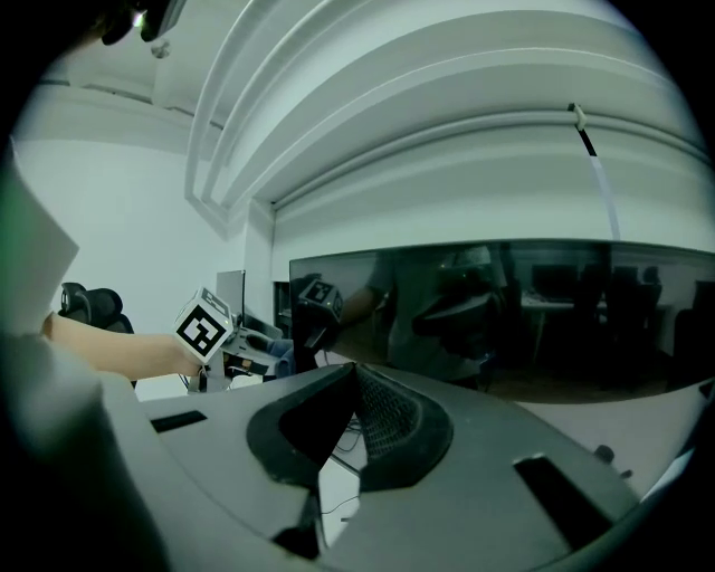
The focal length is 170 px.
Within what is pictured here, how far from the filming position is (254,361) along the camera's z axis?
0.21m

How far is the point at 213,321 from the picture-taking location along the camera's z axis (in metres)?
0.18

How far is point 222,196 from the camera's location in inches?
55.25

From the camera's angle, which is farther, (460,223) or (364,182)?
(364,182)

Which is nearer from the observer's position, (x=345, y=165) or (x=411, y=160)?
(x=411, y=160)

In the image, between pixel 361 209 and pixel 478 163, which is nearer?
pixel 478 163

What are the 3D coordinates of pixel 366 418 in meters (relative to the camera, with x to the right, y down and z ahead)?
(0.007, 0.085, 0.089)

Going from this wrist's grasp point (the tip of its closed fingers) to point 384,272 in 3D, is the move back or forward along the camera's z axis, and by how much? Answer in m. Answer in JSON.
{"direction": "forward", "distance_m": 0.046}

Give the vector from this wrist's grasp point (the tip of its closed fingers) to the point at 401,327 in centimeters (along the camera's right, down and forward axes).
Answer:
(4.7, -1.3, 4.0)

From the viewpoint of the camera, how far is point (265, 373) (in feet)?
0.73

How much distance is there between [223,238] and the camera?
1533mm

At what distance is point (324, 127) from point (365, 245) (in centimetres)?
54.7

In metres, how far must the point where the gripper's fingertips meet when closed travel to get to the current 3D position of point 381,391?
0.03

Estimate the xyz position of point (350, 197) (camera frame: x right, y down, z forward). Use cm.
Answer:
(-2.9, -40.5, 74.7)

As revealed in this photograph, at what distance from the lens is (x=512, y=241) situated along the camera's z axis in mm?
90

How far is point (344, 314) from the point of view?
0.18m

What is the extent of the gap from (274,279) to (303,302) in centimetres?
109.3

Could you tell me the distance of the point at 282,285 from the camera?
1245mm

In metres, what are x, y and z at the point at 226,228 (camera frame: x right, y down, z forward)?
(-1.432, -0.602, 1.545)

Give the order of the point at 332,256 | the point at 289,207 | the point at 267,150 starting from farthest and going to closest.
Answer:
the point at 289,207
the point at 267,150
the point at 332,256

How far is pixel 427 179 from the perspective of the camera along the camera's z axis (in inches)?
20.76

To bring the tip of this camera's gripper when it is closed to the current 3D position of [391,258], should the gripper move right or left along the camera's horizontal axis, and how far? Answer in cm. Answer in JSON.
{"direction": "right", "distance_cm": 3.8}

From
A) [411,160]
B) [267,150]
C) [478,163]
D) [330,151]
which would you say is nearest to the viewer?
[478,163]

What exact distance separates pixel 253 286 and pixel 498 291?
4.346 ft

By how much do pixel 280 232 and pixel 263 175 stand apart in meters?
0.42

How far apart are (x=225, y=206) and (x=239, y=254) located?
2.967 ft

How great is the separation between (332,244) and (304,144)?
1.659ft
